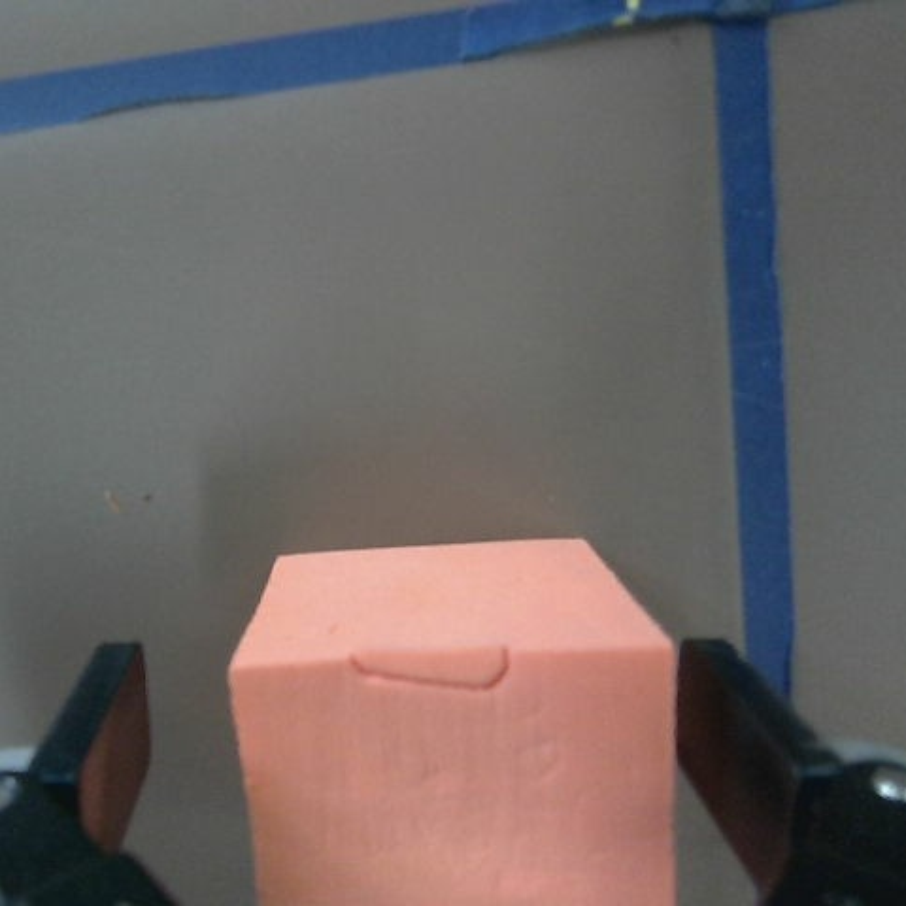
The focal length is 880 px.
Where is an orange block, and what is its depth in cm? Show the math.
Pixel: (453, 712)
Edge pixels: (236, 722), (672, 722)
Size in pixels = 672 - 236 = 436 px
Actual size ≈ 5.7 cm
Depth = focal length · actual size / size in pixels = 880 · 5.7 / 436 = 11.5 cm
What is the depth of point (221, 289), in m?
0.170
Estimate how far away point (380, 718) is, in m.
0.116
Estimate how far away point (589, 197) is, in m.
0.163
